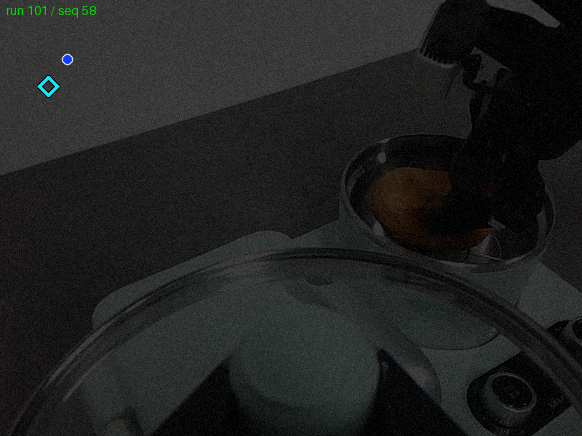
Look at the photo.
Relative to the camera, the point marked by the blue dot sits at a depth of 60.9 centimetres.
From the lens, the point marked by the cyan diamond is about 61.3 centimetres away.
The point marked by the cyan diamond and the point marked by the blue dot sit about 3.7 centimetres from each other.
